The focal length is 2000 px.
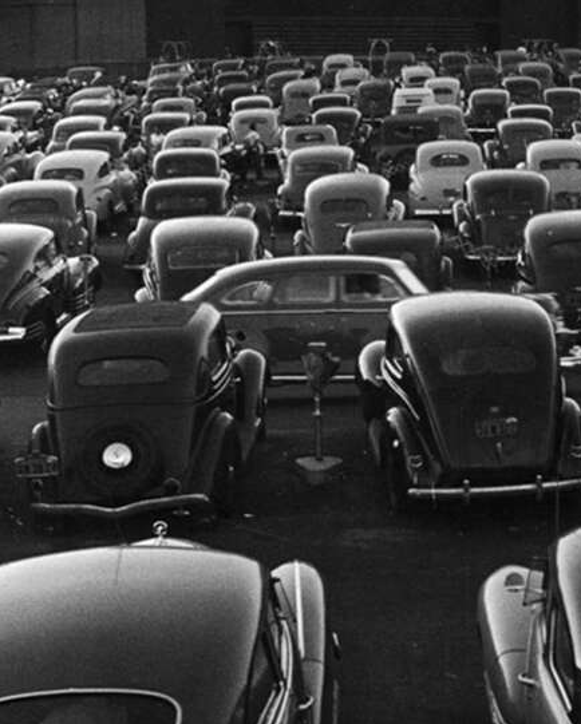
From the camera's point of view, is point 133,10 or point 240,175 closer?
point 240,175

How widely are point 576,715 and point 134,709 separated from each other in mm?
1643

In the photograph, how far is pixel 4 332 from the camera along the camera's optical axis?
66.3 ft

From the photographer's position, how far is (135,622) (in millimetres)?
7604

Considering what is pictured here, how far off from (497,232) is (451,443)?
12202 mm

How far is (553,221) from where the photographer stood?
20.7m

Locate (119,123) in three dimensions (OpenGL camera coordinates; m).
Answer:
(-3.81, 5.32, -44.84)

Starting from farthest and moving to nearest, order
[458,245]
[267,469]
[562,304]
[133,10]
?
[133,10] > [458,245] > [562,304] > [267,469]

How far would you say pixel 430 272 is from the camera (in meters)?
20.8

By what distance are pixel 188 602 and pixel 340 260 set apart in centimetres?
1056

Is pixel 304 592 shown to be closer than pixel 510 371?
Yes

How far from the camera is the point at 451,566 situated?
12.4 metres

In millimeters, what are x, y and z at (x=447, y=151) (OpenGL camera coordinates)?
(2483, 3319, -31478)

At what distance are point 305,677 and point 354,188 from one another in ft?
55.4

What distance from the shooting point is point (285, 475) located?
15.1m

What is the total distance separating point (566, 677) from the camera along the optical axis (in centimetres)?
762

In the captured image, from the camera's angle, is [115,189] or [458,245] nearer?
[458,245]

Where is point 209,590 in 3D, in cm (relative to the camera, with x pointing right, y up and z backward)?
(-32, -91, -795)

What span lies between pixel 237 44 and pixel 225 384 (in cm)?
6183

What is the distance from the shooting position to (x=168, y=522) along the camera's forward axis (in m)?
13.3

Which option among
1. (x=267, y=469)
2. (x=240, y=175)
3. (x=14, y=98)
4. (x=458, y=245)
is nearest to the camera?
(x=267, y=469)

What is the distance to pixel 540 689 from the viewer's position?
311 inches

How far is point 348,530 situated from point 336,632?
88.8 inches
